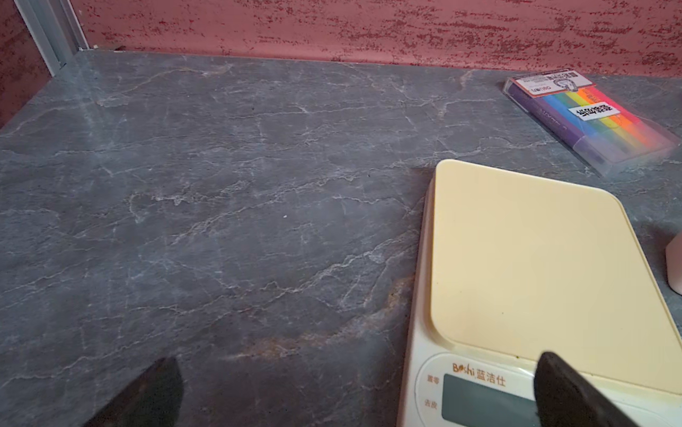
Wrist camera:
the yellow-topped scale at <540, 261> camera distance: 8 inches
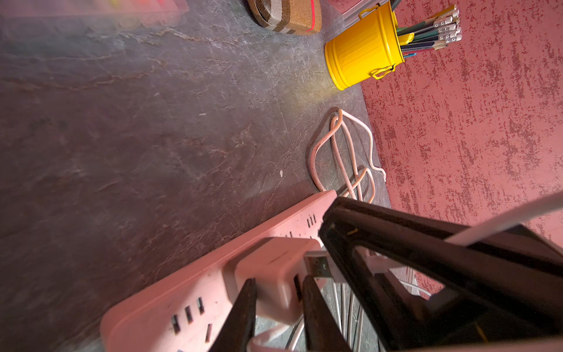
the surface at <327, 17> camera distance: 17 inches
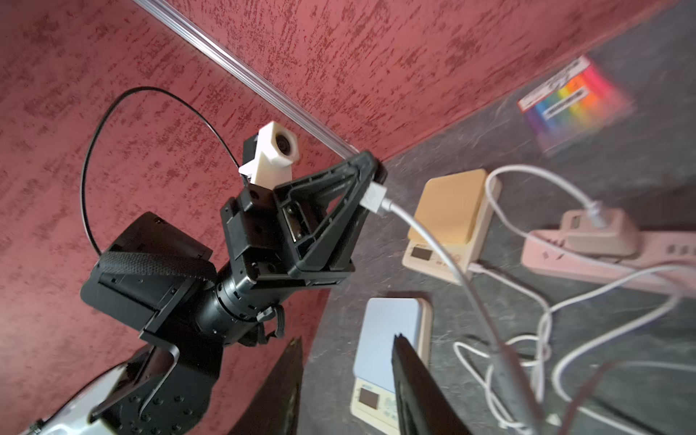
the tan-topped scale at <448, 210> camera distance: 16 inches
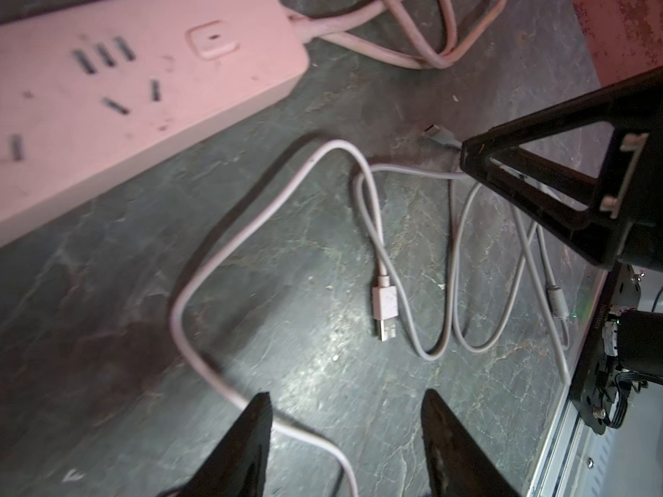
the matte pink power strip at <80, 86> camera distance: 4 inches
